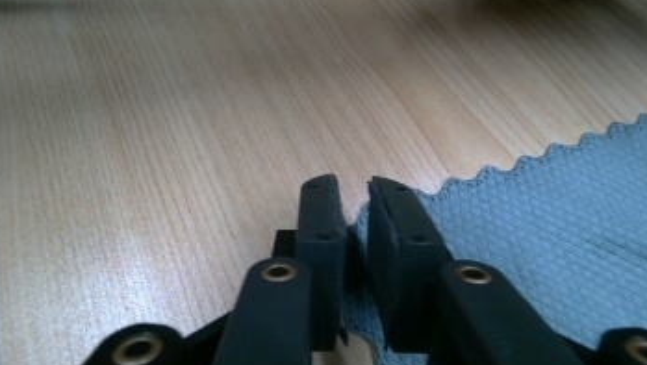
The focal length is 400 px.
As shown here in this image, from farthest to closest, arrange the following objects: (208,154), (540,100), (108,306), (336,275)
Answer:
(540,100), (208,154), (108,306), (336,275)

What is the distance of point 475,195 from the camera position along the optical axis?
0.405 ft

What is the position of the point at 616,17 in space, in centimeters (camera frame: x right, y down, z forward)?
(12.5, -7.1, 17.5)

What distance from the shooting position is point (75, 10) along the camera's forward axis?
0.154 metres

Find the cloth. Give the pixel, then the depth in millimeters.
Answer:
[557, 226], 104 millimeters

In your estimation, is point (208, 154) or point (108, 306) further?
point (208, 154)

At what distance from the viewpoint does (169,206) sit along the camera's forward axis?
114 mm

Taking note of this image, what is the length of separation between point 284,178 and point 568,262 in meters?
0.078

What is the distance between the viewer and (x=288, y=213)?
115 millimetres

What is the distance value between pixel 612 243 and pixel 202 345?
10.4cm

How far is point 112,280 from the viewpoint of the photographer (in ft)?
0.334

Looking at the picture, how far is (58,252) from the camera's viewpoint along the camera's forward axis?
10.5cm

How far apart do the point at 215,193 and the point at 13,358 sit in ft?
0.202

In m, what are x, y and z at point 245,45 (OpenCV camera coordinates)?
(-0.029, -0.051, 0.150)

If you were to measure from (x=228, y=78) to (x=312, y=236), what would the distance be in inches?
3.42

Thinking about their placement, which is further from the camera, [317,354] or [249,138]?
[249,138]

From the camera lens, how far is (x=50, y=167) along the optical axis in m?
0.118

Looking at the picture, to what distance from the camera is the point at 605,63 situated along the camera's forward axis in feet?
0.521
